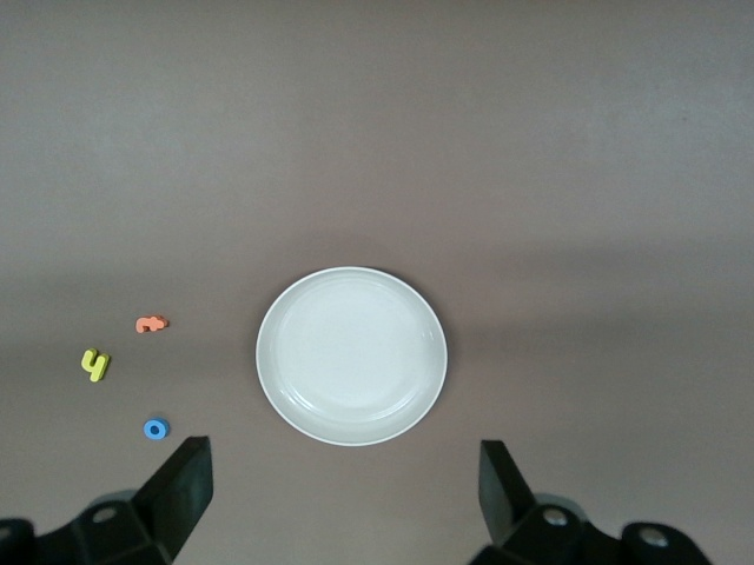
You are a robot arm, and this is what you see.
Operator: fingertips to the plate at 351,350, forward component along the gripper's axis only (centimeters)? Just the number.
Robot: 32.6
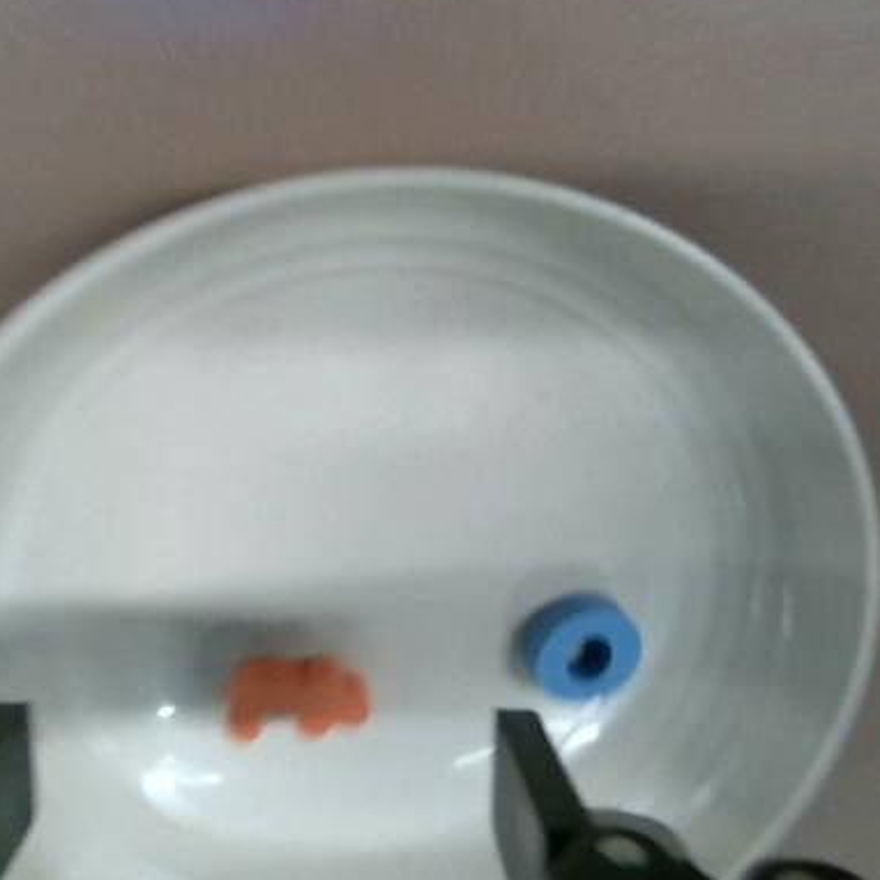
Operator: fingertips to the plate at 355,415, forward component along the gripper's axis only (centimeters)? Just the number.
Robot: 2.0
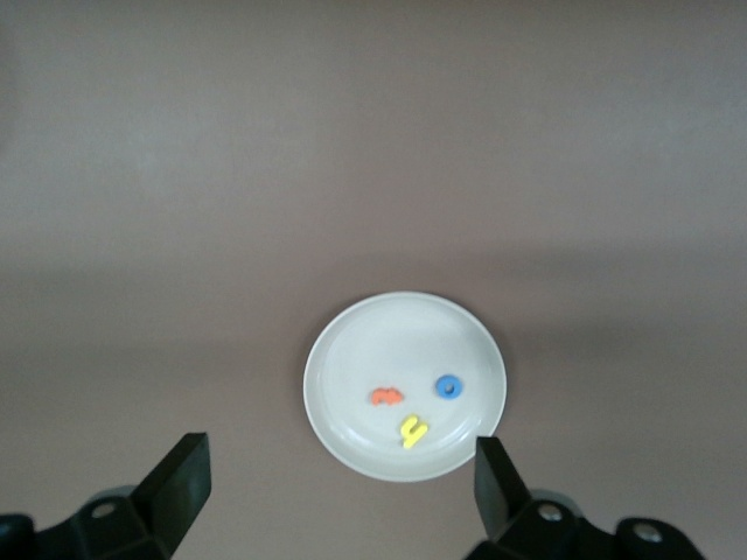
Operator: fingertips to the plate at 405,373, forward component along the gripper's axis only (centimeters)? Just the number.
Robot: 28.9
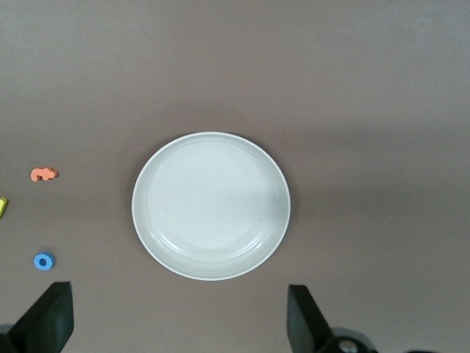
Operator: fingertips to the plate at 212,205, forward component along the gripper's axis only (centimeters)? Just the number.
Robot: 31.3
